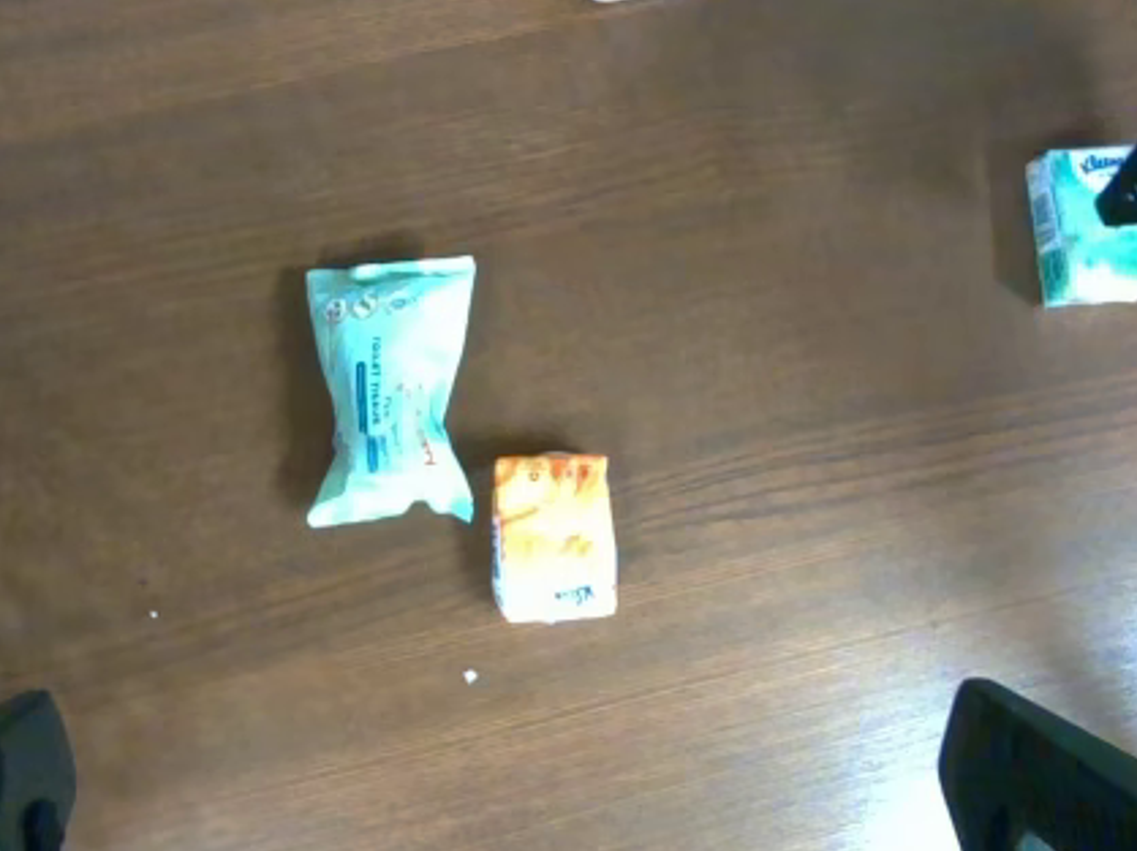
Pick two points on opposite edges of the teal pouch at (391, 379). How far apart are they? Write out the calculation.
Physical size ≈ 11.4 cm
Edges: (391, 265), (391, 515)
Size in pixels = 515 - 265 = 250 px
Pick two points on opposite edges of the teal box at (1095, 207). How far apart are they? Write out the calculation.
Physical size ≈ 7.4 cm
Edges: (1088, 151), (1107, 299)
Size in pixels = √((1107 - 1088)² + (299 - 151)²) = 149 px
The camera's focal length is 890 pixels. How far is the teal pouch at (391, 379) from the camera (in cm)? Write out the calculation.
Distance = focal length × physical size / size in pixels = 890 × 11.4 / 250 = 40.6 cm
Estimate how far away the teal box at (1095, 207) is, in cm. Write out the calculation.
Distance = focal length × physical size / size in pixels = 890 × 7.4 / 149 = 44.2 cm
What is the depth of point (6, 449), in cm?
41.7
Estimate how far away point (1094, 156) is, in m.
0.43
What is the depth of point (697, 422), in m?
0.44
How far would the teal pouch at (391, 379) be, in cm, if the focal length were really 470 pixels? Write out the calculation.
Distance = focal length × physical size / size in pixels = 470 × 11.4 / 250 = 21.4 cm
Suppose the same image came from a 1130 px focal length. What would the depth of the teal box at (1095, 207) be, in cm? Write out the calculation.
Distance = focal length × physical size / size in pixels = 1130 × 7.4 / 149 = 56.1 cm
